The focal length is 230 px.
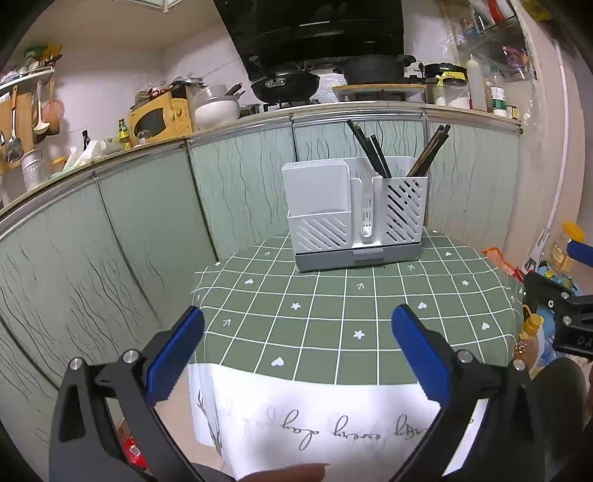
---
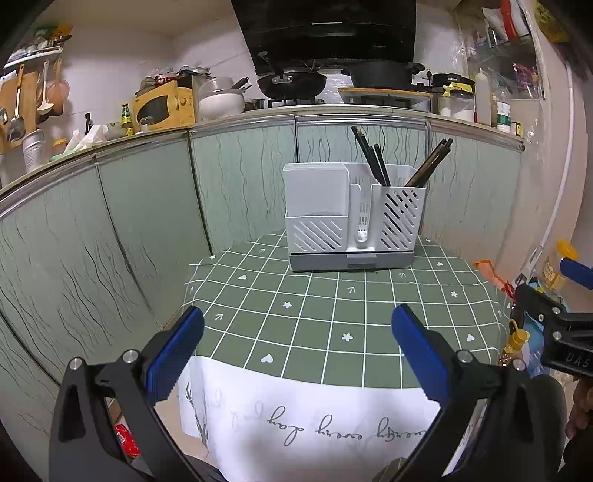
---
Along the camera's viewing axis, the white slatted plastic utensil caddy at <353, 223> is 37.8 cm out.
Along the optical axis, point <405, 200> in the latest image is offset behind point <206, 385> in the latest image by 11.2 cm.
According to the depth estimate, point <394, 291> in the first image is 33.5 cm from the camera.
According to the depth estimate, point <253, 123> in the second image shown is 72.1 cm from the camera.
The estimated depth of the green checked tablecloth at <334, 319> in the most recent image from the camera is 31.7 cm.
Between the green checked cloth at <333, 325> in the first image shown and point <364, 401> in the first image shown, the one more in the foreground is point <364, 401> in the first image shown.
